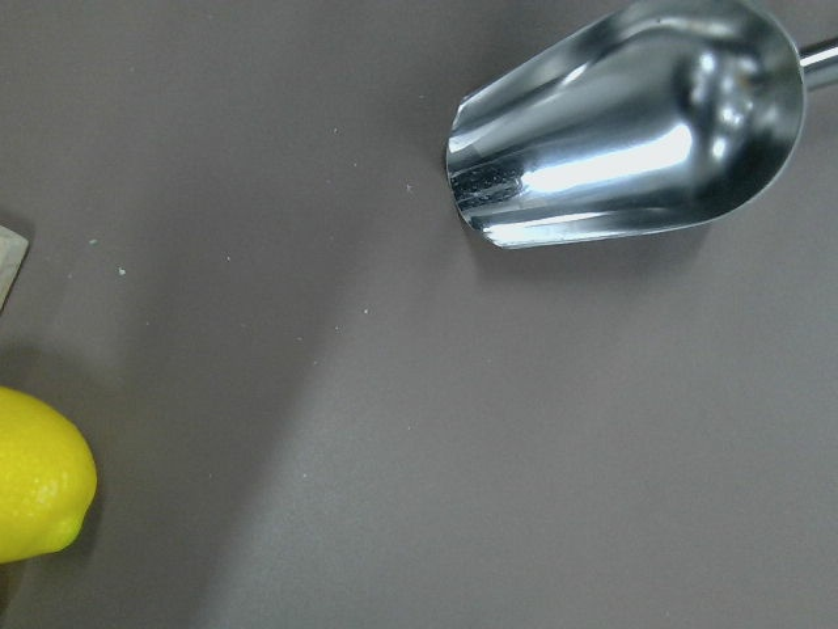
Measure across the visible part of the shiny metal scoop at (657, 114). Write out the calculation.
Real size ≈ 14.6 cm
Edge pixels: (449, 141), (806, 96)
Size in the image = √((806 − 449)² + (141 − 96)²) = 360 px
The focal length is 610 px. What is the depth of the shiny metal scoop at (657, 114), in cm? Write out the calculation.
Distance = focal length × real size ÷ size in the image = 610 × 14.6 ÷ 360 = 24.7 cm
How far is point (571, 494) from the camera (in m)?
0.301
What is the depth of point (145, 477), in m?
0.299
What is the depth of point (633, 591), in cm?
30.4
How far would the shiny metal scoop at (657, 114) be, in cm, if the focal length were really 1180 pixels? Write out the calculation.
Distance = focal length × real size ÷ size in the image = 1180 × 14.6 ÷ 360 = 47.9 cm
